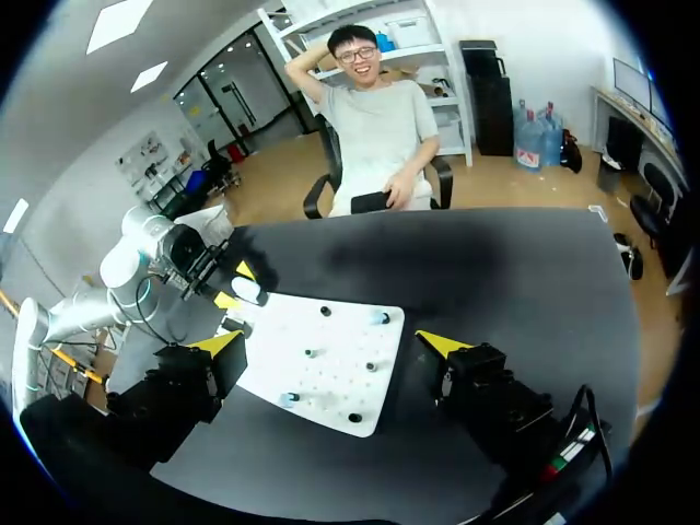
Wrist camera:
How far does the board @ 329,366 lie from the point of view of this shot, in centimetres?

Approximately 25.2 cm

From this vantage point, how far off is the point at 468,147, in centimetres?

Approximately 149.2 cm

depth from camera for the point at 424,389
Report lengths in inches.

Approximately 7.9 in

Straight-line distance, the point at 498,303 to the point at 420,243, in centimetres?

Approximately 14.6 cm

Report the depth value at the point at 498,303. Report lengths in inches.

Approximately 8.8 in

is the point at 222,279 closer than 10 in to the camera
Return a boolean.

False

